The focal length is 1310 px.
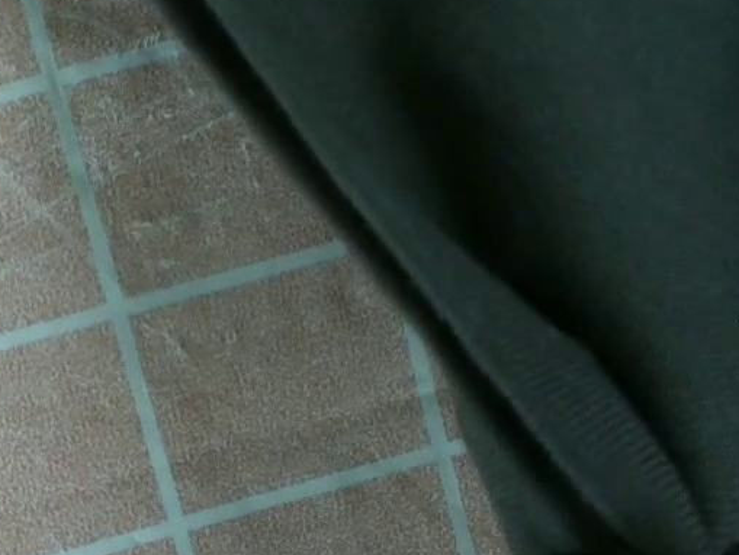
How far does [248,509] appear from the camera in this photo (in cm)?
23.0

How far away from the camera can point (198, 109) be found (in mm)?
221

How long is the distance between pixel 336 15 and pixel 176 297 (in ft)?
0.18

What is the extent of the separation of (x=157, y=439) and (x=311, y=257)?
0.136 feet

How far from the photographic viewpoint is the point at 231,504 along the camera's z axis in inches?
9.04

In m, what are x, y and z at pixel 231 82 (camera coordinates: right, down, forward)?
(-0.023, -0.032, 0.217)

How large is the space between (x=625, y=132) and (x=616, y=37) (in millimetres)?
16

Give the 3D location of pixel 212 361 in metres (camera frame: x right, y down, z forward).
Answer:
(-0.027, 0.014, 0.226)

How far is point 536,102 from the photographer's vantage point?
0.717 ft

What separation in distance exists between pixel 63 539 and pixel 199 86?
82 millimetres

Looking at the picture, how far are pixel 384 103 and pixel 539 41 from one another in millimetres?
26

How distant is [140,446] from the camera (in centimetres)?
22.5

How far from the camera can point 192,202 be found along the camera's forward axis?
223 millimetres

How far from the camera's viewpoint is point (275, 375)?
229mm

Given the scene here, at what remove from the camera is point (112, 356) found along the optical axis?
0.22 metres

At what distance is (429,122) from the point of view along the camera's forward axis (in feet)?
0.71

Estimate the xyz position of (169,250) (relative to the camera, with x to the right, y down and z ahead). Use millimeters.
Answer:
(-34, -5, 223)

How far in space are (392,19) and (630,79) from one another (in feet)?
0.13
